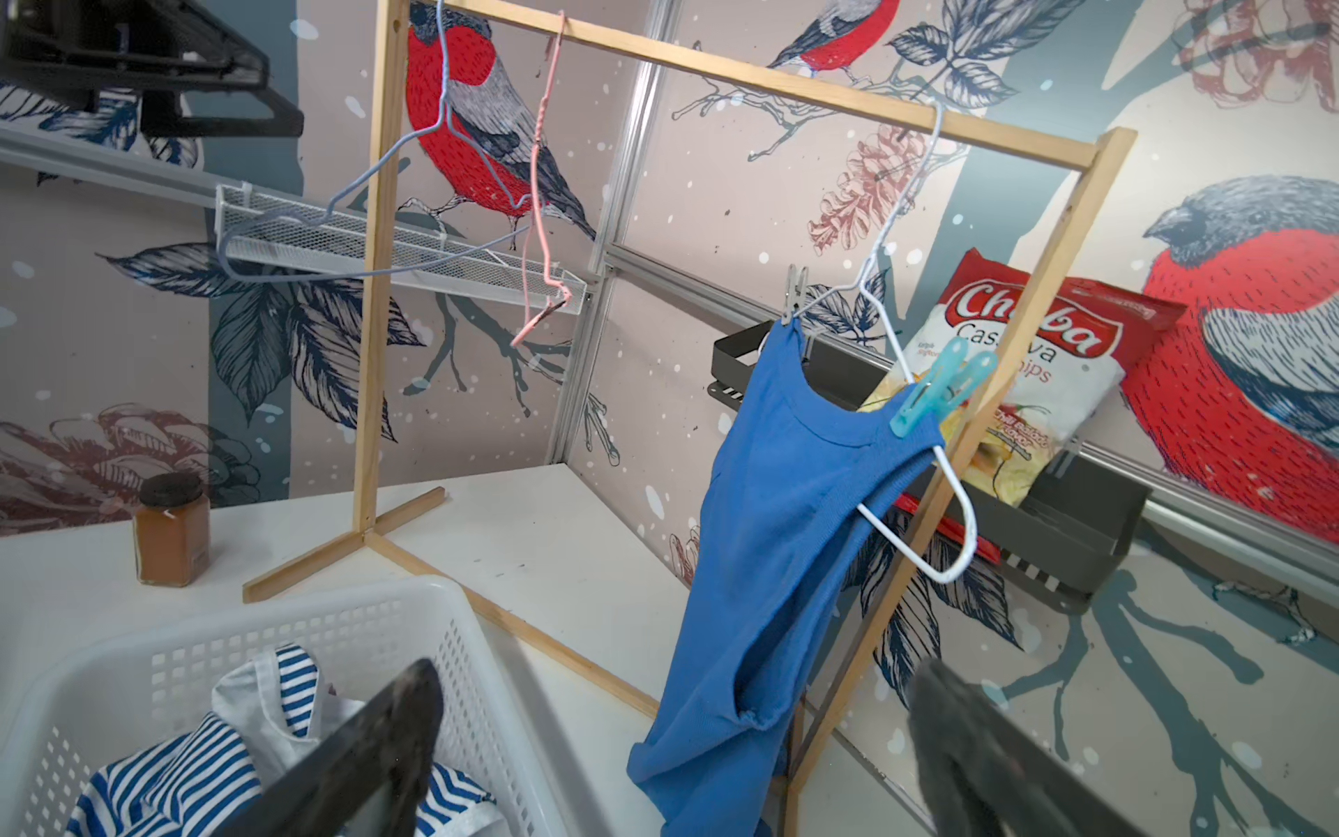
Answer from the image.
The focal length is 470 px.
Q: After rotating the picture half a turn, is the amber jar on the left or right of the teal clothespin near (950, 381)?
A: right
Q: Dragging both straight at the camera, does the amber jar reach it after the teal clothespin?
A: yes
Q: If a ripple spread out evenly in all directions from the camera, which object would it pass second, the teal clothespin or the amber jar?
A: the amber jar
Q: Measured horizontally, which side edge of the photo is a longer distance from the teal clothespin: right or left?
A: left
